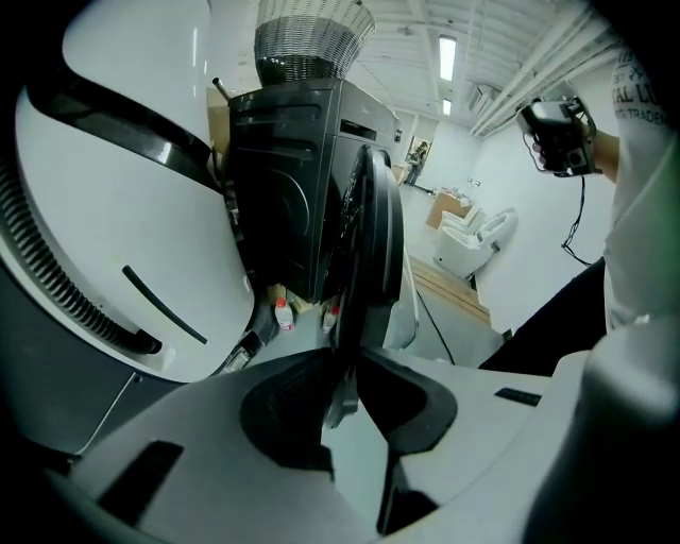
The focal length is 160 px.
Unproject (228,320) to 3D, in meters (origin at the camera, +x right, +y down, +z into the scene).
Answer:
(-0.271, 0.124, 0.337)

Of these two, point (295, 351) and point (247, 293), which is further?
point (295, 351)

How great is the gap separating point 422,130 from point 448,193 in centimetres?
351.1

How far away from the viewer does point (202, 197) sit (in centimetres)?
20.5

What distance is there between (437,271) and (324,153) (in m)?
1.610

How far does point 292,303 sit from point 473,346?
1.056 meters

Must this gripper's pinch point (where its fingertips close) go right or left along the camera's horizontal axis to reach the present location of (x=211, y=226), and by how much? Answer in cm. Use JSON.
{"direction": "left", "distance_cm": 24.8}

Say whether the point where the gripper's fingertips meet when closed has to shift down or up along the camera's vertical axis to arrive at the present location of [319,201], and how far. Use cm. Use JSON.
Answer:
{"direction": "up", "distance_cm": 23.9}

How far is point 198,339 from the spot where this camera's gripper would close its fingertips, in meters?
0.339

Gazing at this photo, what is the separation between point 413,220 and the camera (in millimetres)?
2677

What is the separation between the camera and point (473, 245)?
1.469 m

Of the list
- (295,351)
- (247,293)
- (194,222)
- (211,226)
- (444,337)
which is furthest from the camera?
(444,337)

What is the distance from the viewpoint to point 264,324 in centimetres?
50.2

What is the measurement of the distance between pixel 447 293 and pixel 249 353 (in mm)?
1420

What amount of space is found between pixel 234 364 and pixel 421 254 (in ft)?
6.807

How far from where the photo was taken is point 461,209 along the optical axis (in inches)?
85.58

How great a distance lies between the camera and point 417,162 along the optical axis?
14.072ft

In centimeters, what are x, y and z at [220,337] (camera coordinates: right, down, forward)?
(-28.3, 16.0, 31.1)

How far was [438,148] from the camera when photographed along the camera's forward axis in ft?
11.990

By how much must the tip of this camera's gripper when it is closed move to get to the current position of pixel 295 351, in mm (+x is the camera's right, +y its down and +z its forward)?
(-187, 277, 487)

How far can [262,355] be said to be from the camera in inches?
21.80

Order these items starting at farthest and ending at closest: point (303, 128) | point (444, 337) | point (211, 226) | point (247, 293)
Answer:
1. point (444, 337)
2. point (247, 293)
3. point (303, 128)
4. point (211, 226)

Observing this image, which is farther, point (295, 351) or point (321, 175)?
point (295, 351)

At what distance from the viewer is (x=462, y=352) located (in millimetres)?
702

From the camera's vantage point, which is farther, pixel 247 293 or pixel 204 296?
pixel 247 293

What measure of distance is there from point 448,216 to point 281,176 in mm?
2544

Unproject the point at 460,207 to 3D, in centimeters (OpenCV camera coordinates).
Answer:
(197.6, -102.3, 217.4)
